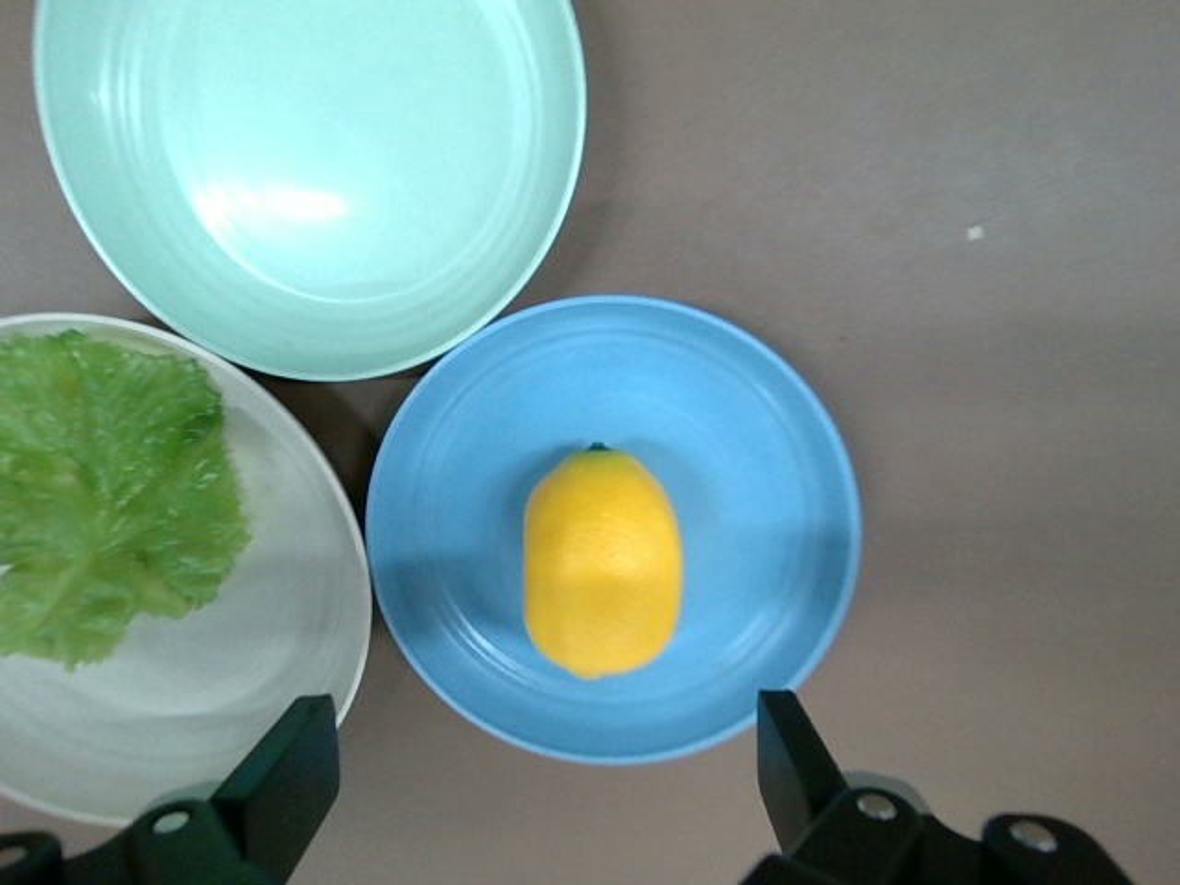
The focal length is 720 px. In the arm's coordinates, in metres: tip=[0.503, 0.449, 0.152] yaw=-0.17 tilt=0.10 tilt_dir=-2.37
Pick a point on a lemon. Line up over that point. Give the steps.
Lemon: pixel (601, 561)
Spot straight below the gripper: (576, 562)
Error right in the image ~ 0.009 m
Error up in the image ~ 0.001 m
Image right, in the arm's axes = (cos(yaw), sin(yaw)) = (cos(-0.17), sin(-0.17)) = (0.986, -0.169)
Image up, in the arm's axes = (-sin(yaw), cos(yaw)) = (0.169, 0.986)
Move = error right * image right + error up * image up = 0.009 * (0.986, -0.169) + 0.001 * (0.169, 0.986) = (0.009, -0.001) m
Target = tip + move = (0.503, 0.449) + (0.009, -0.001) = (0.512, 0.448) m
Length of the move = sqrt(0.009**2 + (-0.001)**2) = 0.009 m
Lined up before moving (within 0.02 m)? 0.009 < 0.02, so yes
